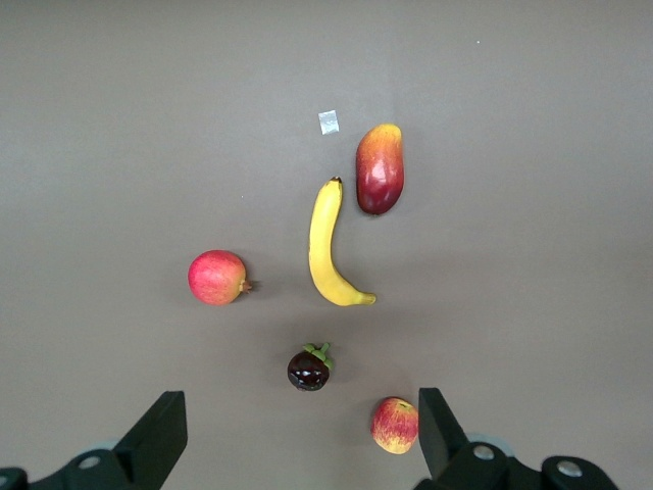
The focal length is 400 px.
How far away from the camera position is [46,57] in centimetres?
55.0

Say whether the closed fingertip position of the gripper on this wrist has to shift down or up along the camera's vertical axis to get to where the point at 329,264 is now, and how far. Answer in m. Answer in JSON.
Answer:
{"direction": "up", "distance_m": 0.041}

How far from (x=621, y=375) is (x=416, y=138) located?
18.91 inches

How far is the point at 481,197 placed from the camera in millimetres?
566

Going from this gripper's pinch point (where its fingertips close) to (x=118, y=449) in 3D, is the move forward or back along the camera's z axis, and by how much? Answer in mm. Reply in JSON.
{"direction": "back", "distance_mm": 48}

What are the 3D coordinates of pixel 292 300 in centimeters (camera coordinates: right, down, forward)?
(-5.6, 7.7, 59.7)

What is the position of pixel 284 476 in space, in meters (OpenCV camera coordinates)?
(-0.075, 0.372, 0.645)

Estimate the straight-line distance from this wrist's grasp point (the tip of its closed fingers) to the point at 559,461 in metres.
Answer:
0.095

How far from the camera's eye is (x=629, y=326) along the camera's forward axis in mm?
590

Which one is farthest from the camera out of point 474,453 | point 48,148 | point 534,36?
point 48,148

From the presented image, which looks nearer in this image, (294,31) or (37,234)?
(294,31)

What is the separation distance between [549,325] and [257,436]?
1.599 feet

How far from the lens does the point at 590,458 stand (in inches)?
24.64

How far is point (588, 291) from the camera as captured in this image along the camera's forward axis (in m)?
0.583

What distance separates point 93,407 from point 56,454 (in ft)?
0.360

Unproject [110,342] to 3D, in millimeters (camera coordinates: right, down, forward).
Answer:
(-343, 146, 615)

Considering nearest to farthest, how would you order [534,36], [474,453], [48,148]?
[474,453]
[534,36]
[48,148]

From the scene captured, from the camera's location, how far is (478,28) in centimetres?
53.1

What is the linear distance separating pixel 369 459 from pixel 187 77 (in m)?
0.645

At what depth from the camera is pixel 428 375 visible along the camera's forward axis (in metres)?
0.610

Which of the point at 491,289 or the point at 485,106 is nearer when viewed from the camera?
the point at 485,106

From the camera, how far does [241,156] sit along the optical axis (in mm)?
565

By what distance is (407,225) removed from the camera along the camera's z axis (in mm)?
575

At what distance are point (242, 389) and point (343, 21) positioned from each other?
0.559 metres

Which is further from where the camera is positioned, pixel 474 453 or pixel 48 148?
pixel 48 148

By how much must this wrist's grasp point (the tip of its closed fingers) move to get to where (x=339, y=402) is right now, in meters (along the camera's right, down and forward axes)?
(0.025, 0.179, 0.457)

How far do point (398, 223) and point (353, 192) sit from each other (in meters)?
0.079
